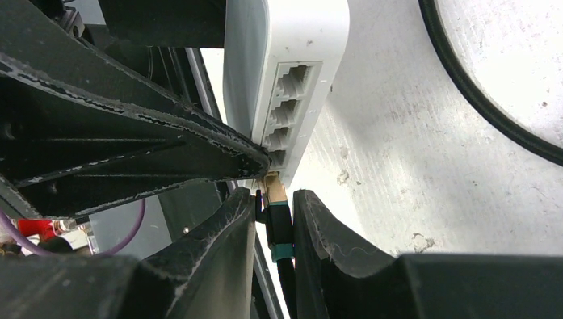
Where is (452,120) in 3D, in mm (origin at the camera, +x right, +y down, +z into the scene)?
(83, -19, 168)

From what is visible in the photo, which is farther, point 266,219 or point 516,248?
point 516,248

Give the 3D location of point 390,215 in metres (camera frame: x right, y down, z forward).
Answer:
(0.063, 0.032, 0.204)

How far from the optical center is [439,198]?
0.180 m

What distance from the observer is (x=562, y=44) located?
0.133m

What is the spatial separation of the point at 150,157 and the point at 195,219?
0.868 feet

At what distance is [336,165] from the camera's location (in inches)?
8.88

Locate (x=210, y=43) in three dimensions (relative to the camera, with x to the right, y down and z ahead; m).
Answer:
(-0.036, -0.058, 0.174)

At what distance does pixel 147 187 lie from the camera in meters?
0.126

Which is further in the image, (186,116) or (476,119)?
(476,119)

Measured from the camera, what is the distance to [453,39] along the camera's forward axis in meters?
0.160

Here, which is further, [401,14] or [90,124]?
[401,14]

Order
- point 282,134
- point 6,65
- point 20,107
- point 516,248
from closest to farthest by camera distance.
point 6,65 < point 20,107 < point 282,134 < point 516,248

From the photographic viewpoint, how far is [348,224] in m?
0.228

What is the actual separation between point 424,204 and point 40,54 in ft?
0.581

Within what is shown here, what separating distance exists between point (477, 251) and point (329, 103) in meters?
0.115

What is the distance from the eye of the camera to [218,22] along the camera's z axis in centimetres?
16.4

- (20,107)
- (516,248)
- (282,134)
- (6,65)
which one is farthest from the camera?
(516,248)

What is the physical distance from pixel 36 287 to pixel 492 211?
0.179 meters

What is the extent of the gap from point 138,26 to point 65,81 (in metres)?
0.100

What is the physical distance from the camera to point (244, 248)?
0.083 metres

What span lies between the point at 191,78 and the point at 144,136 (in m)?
0.230

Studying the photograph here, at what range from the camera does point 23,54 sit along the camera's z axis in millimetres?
71
